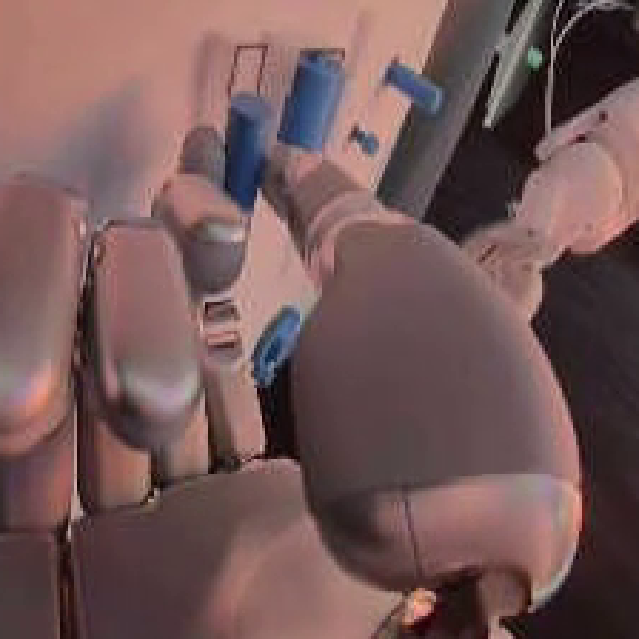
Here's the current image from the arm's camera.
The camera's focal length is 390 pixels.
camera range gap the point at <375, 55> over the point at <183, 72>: 0.110 m
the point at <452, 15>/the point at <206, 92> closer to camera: the point at <206, 92>
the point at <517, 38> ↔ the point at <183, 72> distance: 1.709 m
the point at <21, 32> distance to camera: 0.070 m
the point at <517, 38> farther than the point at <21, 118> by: 1.234 m
